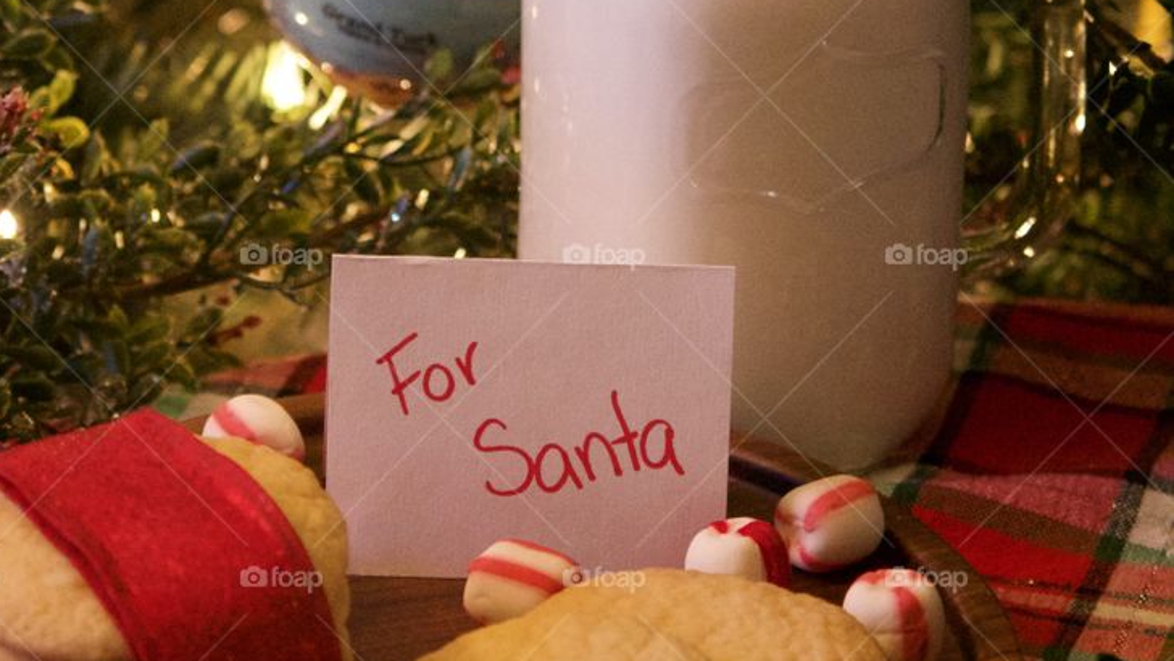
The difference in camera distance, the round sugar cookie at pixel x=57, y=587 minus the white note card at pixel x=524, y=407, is -10.1 centimeters.
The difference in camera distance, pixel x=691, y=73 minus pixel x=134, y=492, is 10.9 centimeters.
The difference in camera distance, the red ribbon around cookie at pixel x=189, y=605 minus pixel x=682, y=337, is -9.9 centimeters.
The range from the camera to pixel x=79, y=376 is 76.7 centimeters.
